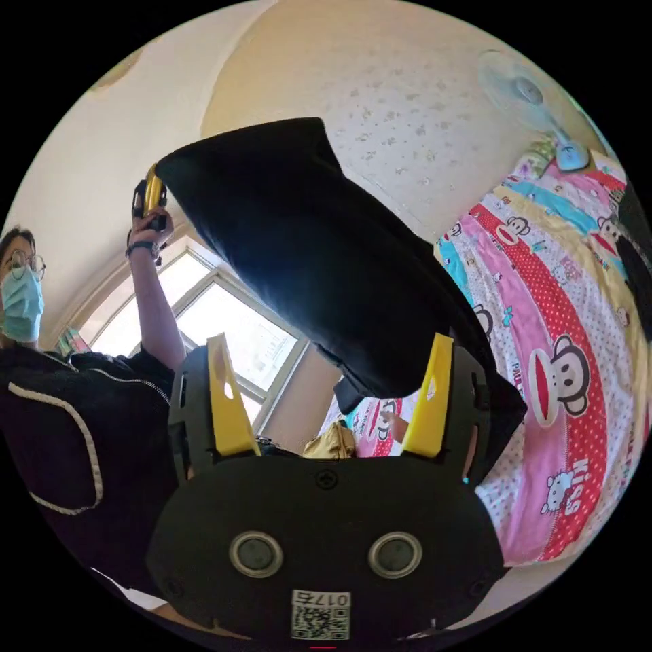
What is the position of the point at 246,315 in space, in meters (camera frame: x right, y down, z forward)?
(-0.789, -0.160, 1.788)

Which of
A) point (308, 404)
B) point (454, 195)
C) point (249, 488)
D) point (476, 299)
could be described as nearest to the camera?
point (249, 488)

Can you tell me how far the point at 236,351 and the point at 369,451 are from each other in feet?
4.616

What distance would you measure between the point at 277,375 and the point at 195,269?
1505mm

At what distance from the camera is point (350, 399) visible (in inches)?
35.73

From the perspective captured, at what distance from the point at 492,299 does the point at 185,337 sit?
203.4 cm

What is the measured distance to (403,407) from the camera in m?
0.596

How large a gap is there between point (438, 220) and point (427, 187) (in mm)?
224

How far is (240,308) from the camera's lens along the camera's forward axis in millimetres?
1791

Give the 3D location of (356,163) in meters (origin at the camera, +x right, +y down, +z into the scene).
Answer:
(0.196, -1.056, 0.899)

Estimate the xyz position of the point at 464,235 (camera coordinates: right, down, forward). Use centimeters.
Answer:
(74.6, -51.5, 77.2)

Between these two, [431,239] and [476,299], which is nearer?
[476,299]

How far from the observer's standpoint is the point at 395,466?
4.6 centimetres

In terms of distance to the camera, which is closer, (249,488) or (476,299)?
(249,488)

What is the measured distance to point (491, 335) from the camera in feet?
1.386

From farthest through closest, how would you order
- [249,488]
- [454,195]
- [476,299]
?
[454,195] > [476,299] > [249,488]

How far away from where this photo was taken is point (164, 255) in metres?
1.494

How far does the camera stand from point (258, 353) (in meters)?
1.674

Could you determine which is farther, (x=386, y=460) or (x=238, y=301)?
(x=238, y=301)

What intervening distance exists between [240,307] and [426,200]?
1.825 metres

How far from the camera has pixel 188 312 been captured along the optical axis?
1534mm

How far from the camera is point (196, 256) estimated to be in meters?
1.760

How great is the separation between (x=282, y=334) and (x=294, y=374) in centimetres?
50.6
